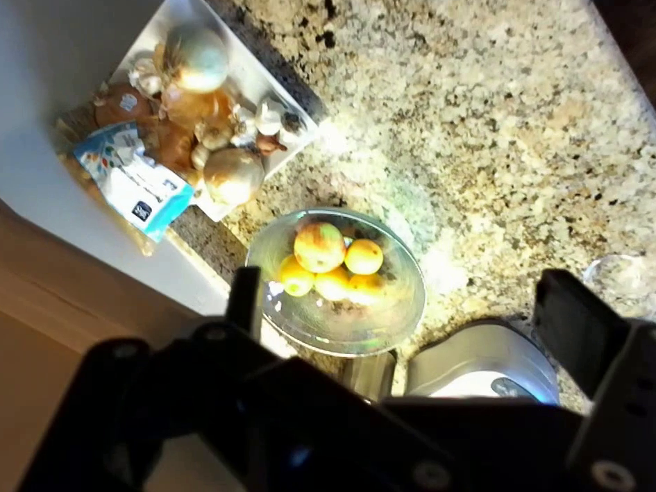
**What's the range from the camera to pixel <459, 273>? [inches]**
34.2 inches

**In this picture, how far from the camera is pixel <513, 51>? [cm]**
65.5 centimeters

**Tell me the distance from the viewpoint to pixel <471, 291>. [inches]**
34.8 inches

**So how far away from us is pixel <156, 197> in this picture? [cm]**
76.0 centimeters

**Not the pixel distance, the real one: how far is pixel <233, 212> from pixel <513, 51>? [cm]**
51.1 centimeters

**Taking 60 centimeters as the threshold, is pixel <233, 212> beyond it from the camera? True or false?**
true

